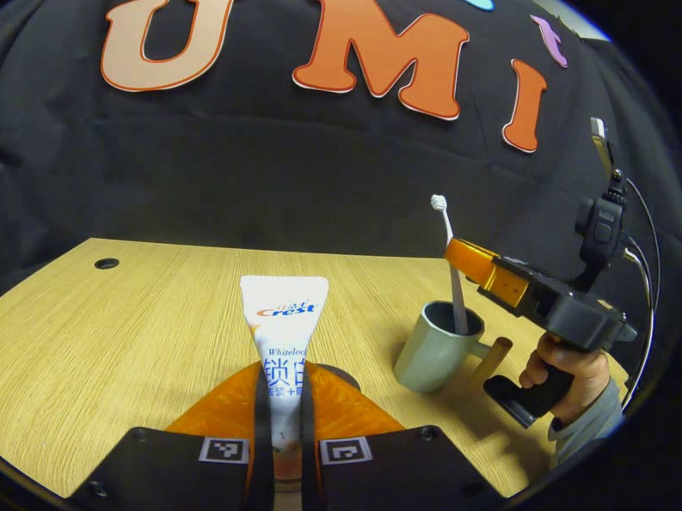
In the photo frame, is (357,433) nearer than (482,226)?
Yes

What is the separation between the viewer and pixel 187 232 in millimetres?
522

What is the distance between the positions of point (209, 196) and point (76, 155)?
13.02 inches

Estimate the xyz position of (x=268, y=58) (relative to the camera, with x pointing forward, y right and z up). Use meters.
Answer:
(0.361, -0.105, 0.401)

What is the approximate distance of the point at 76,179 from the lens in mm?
360

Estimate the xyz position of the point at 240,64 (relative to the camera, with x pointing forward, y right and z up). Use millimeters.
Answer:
(354, -156, 388)

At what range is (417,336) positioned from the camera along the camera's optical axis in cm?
27.5

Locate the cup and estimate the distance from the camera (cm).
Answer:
(436, 348), 25.7 cm

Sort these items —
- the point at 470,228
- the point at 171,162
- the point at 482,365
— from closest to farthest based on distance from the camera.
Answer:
1. the point at 482,365
2. the point at 171,162
3. the point at 470,228

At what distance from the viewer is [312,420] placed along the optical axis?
86 millimetres

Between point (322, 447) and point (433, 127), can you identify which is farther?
point (433, 127)

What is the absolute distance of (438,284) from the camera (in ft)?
1.959

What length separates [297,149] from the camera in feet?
1.591

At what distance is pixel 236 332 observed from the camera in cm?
32.2

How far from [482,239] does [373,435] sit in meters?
0.820

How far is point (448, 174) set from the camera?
0.604m

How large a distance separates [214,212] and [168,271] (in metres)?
0.173

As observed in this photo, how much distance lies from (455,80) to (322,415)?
684 millimetres
